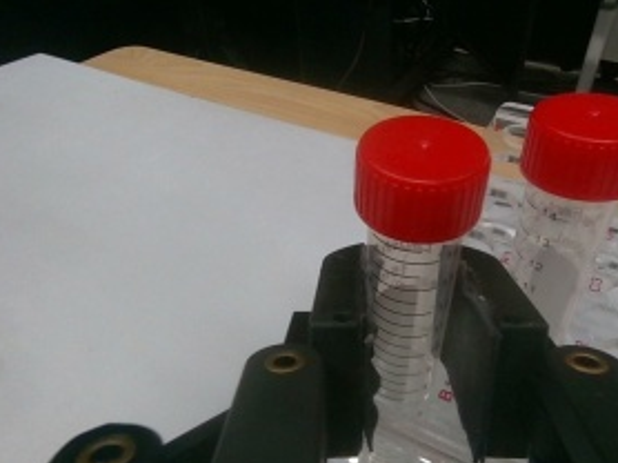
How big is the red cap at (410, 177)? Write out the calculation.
Real size ≈ 1.6 cm
Endpoints: (357, 175), (486, 182)
Apparent size = √((486 − 357)² + (182 − 175)²) = 129 px
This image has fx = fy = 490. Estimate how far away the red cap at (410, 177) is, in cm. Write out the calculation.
Depth = focal length × real size / apparent size = 490 × 1.6 / 129 = 6.1 cm
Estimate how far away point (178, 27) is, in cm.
136.2
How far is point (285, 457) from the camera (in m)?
0.052
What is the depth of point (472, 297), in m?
0.081
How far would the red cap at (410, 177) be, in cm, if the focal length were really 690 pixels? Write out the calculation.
Depth = focal length × real size / apparent size = 690 × 1.6 / 129 = 8.6 cm
